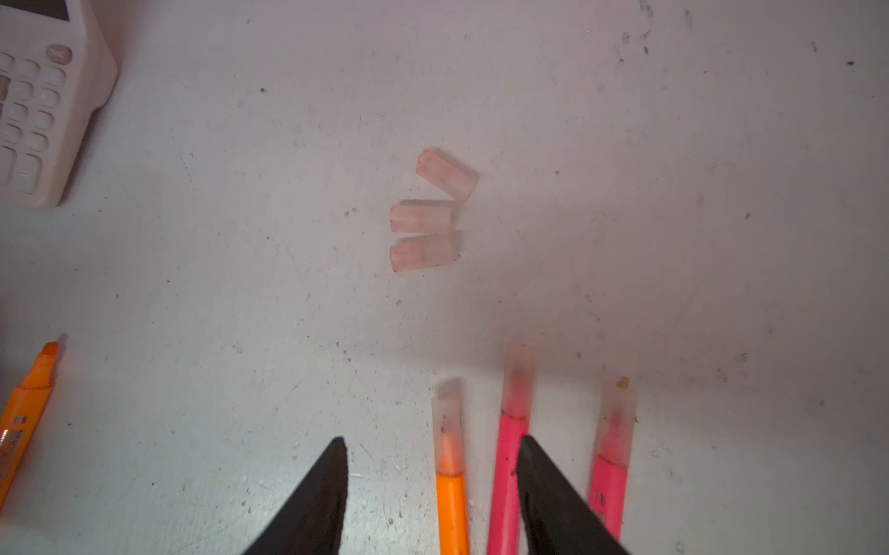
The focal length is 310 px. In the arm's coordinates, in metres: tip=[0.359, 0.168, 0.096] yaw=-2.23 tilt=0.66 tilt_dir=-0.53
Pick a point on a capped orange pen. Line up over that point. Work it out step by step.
Capped orange pen: pixel (452, 504)
Going straight down, the gripper lands at: (437, 401)
Error right in the picture ≈ 0.008 m
Error up in the picture ≈ -0.046 m
Picture right, in the arm's axes = (cos(yaw), sin(yaw)) = (cos(-2.23), sin(-2.23)) = (-0.612, -0.790)
Picture up, in the arm's axes = (-sin(yaw), cos(yaw)) = (0.790, -0.612)
Move = error right * picture right + error up * picture up = 0.008 * (-0.612, -0.790) + (-0.046) * (0.790, -0.612) = (-0.041, 0.022) m
Target = tip + move = (0.359, 0.168) + (-0.041, 0.022) = (0.318, 0.190) m
Length of the move = sqrt((-0.041)^2 + 0.022^2) = 0.047 m
Lined up before the move (within 0.02 m)? 0.047 >= 0.02, so no
